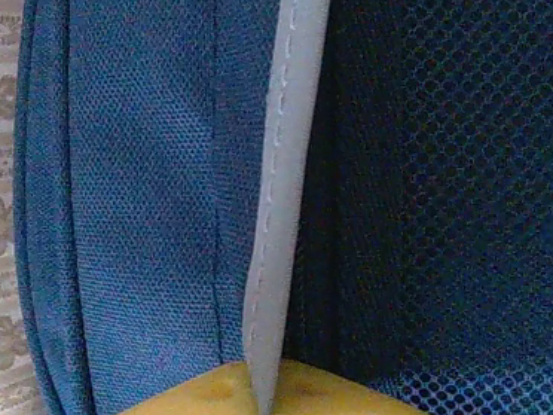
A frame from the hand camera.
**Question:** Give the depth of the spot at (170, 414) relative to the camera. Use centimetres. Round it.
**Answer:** 7 cm

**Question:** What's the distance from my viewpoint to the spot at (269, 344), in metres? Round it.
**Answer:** 0.08 m

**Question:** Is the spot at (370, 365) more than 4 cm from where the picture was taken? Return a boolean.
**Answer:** true

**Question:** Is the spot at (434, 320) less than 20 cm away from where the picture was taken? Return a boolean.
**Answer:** true

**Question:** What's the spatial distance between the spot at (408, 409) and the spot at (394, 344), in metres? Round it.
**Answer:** 0.03 m

